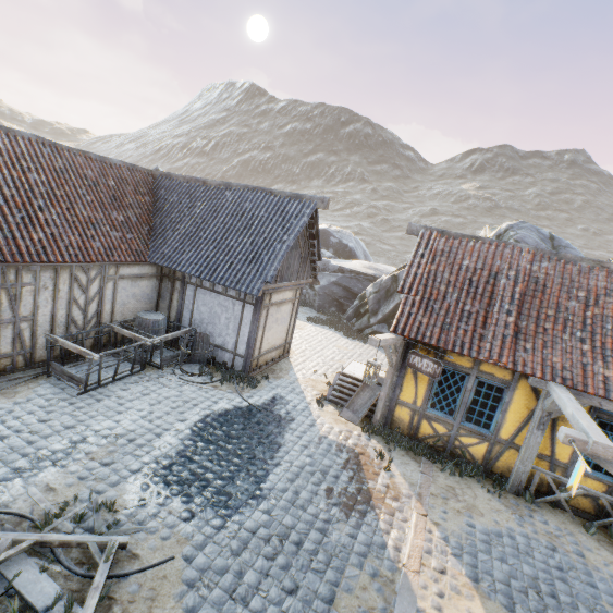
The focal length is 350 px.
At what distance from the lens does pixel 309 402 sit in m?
10.7

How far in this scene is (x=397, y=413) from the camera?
983 cm

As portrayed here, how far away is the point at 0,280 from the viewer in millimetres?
7644

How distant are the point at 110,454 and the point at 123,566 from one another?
2.43 meters

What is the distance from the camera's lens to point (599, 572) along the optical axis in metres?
6.97

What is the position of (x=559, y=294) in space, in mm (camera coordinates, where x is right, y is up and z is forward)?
(6395, 322, 9168)

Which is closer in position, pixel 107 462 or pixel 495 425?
pixel 107 462

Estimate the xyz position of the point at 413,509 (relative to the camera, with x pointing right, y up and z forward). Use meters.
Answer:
(2.16, -4.13, 7.38)

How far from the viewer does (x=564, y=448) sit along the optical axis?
8411mm

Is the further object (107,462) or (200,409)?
(200,409)

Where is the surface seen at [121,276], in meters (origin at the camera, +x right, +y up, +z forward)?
(-5.78, 0.96, 10.56)

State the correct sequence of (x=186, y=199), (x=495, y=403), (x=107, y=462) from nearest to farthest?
(x=107, y=462) → (x=495, y=403) → (x=186, y=199)

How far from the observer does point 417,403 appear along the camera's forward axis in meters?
9.59

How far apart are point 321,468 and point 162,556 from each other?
12.1 feet

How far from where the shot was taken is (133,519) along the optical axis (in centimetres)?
561

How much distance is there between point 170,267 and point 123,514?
7117mm

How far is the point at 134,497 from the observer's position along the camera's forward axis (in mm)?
6020

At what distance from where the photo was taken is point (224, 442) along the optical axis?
26.2 ft

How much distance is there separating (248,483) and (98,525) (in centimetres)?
262

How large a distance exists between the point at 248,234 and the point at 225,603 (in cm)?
891

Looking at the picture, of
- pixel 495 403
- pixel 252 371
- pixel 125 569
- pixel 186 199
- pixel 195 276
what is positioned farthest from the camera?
pixel 186 199

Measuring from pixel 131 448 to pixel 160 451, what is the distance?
591 millimetres

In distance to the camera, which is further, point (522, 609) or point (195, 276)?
point (195, 276)
